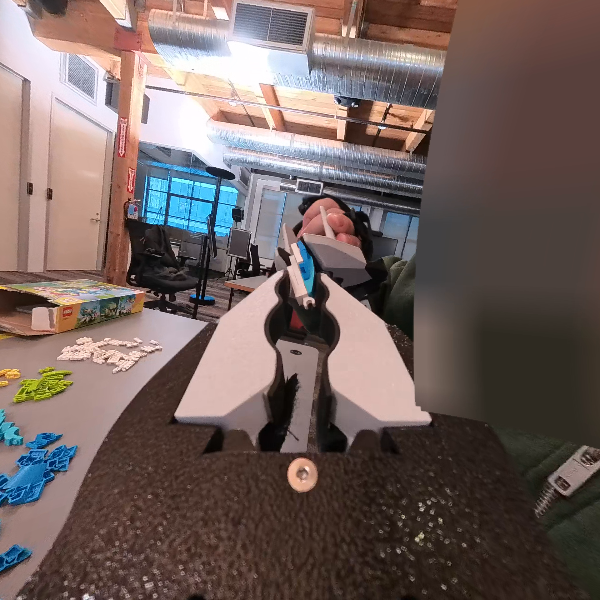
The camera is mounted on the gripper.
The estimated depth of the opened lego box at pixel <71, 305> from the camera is 53.9 centimetres.
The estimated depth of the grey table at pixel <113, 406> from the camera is 35.1 centimetres.
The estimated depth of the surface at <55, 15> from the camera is 296.2 centimetres.
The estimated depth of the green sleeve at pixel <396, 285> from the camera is 34.6 centimetres.
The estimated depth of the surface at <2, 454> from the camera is 25.3 centimetres.
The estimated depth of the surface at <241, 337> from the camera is 8.9 centimetres.
